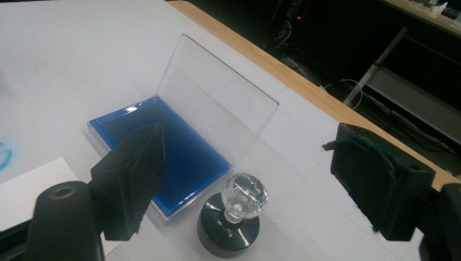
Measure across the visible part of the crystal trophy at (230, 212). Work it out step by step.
True size ≈ 4.9 cm
Endpoints: (214, 196), (255, 237)
Apparent size = √((255 − 214)² + (237 − 196)²) = 58 px
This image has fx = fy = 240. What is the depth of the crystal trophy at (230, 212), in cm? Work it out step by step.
Distance from the camera = focal length × true size / apparent size = 240 × 4.9 / 58 = 20.3 cm
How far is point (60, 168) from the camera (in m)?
0.219
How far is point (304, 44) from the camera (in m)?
1.962
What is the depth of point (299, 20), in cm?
192.1
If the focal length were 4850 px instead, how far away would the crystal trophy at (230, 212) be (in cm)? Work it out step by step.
Distance from the camera = focal length × true size / apparent size = 4850 × 4.9 / 58 = 409.7 cm
